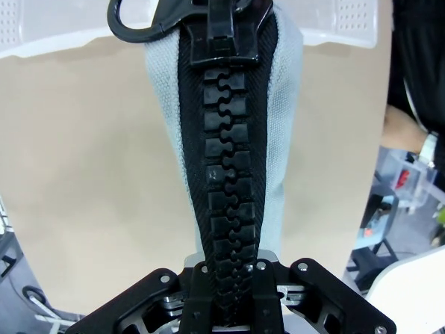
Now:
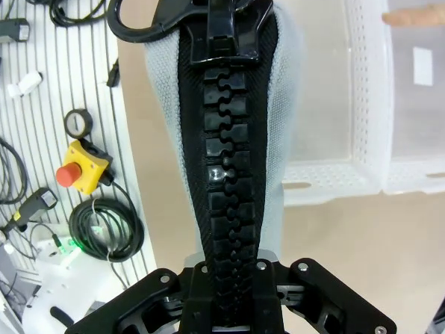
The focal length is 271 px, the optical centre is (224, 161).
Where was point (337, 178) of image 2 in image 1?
hidden
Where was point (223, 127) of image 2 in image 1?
moved
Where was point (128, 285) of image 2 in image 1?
[1, 211]
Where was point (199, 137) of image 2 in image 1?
on the gripper
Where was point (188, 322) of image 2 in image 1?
on the gripper
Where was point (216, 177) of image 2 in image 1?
moved
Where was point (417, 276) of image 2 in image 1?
[294, 206]
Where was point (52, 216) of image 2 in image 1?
out of view
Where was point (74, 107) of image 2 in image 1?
out of view
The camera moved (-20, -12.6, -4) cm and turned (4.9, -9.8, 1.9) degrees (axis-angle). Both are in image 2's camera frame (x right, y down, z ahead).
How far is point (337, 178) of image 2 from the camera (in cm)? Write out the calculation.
Match in image 1: hidden, so can't triangulate
Depth ≈ 29.3 cm
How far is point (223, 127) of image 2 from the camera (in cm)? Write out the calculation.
Match in image 1: it moved, so can't triangulate
Depth ≈ 7.5 cm
